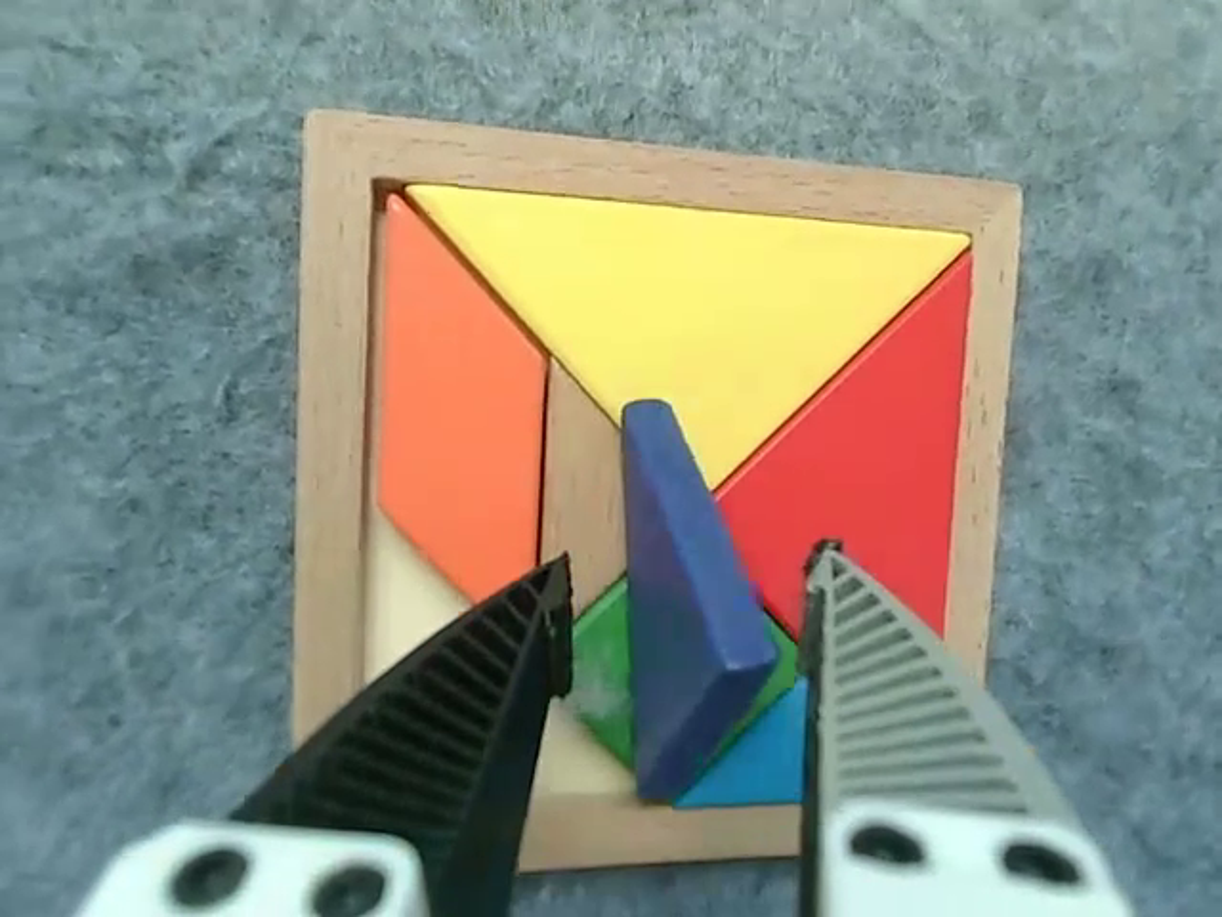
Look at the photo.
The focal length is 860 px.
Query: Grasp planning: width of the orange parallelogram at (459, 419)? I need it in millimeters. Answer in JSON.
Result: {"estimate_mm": 26}
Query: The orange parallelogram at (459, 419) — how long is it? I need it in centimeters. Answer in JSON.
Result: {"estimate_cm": 5}
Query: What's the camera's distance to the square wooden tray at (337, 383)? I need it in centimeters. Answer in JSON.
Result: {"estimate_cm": 13}
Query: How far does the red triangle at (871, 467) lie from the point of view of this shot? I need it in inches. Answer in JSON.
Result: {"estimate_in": 6}
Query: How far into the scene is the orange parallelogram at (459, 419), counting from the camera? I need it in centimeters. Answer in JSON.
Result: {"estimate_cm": 14}
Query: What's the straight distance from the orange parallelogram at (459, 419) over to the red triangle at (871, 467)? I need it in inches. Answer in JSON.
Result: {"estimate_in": 3}
